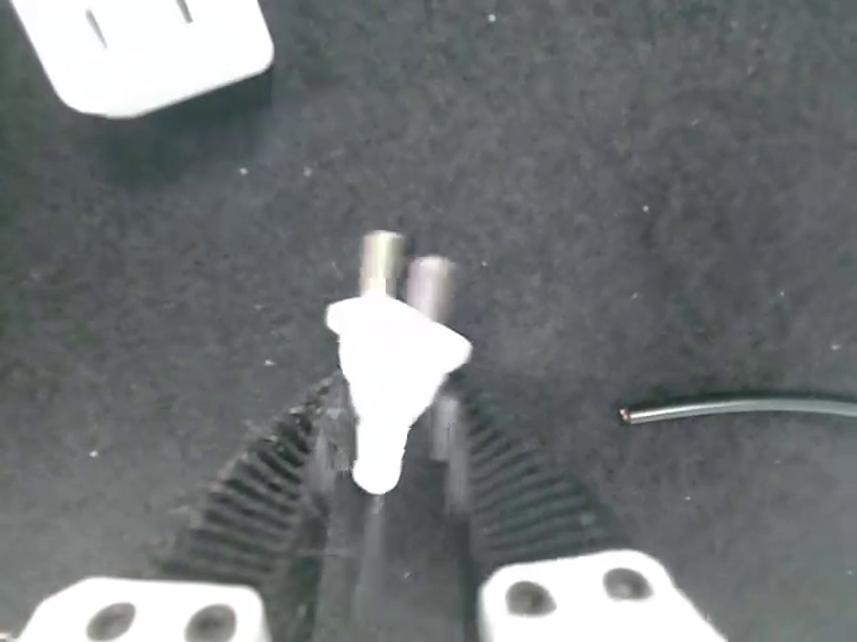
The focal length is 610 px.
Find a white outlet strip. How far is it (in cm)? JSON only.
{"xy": [121, 59], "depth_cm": 8.4}
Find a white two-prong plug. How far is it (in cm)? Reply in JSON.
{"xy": [399, 353], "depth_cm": 11.2}
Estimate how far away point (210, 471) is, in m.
0.123
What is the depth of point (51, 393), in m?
0.115
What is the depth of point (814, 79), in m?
0.117
